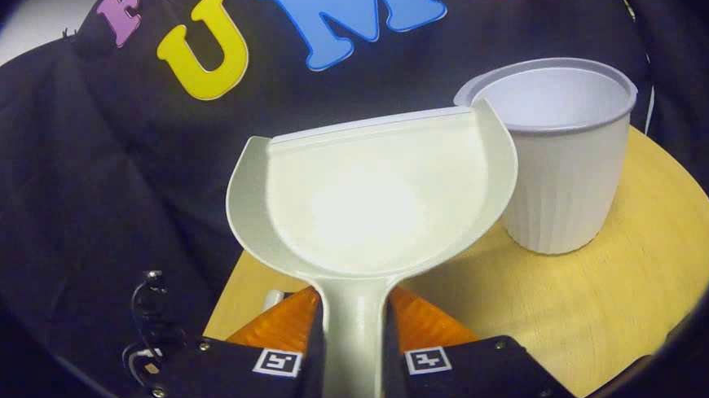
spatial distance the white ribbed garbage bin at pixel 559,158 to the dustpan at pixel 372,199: 0.18 m
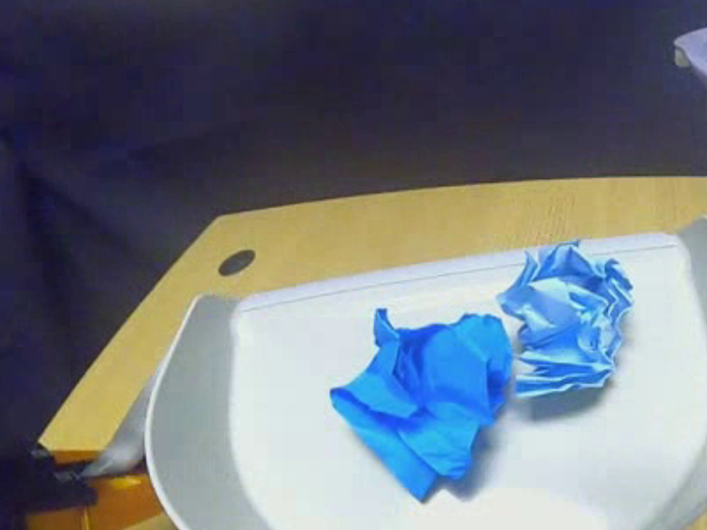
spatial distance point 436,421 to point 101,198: 0.67 m
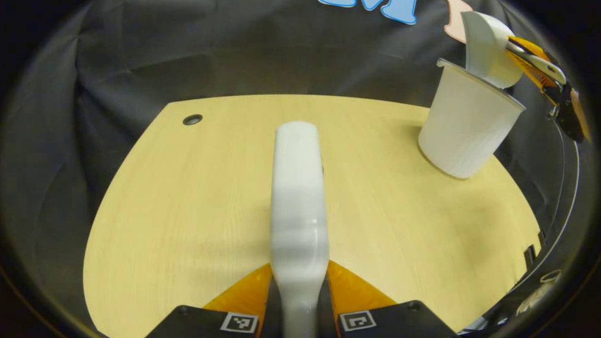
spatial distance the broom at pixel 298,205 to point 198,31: 0.63 m
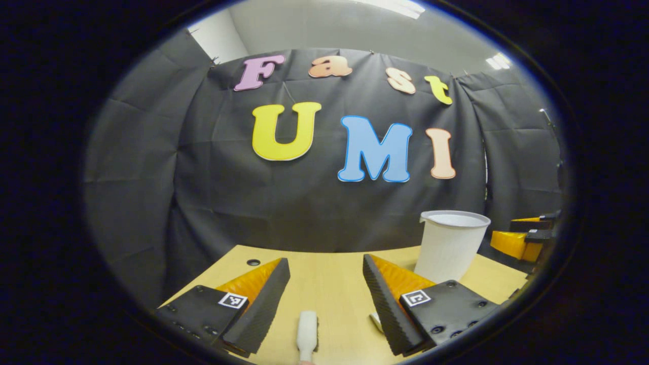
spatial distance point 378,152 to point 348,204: 0.26 m
